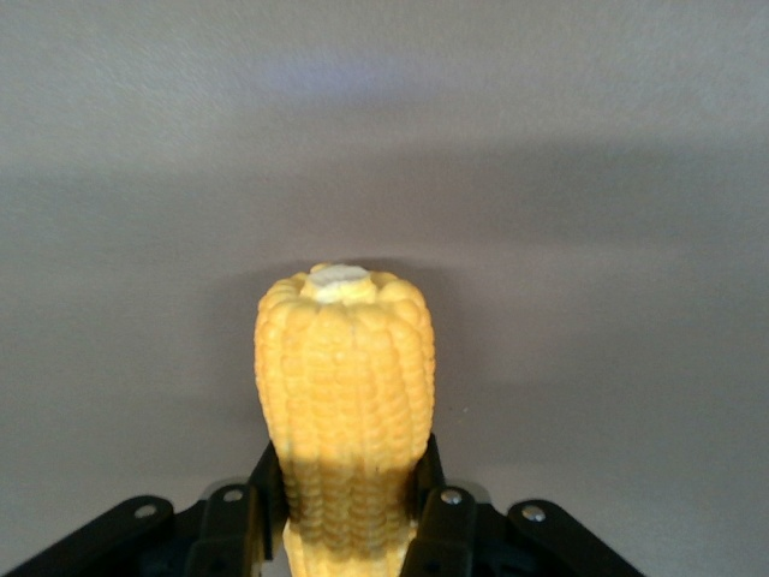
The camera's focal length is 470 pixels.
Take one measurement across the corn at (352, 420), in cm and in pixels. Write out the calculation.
Physical span ≈ 4.6 cm
Edges: (266, 420), (431, 420)
Span in pixels = 431 - 266 = 165 px
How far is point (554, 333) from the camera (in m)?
0.162
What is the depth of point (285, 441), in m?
0.126
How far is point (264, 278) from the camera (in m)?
0.157
